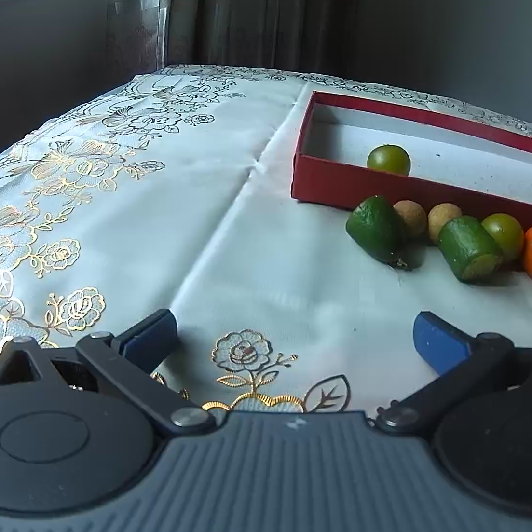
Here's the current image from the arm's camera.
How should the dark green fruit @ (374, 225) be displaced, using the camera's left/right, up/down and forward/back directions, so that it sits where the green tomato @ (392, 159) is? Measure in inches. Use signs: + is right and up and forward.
[1.1, 1.9, 2.3]
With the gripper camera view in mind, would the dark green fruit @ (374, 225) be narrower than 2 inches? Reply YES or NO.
YES.
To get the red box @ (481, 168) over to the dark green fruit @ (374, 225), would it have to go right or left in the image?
left
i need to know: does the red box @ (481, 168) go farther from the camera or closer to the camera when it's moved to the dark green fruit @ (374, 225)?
closer
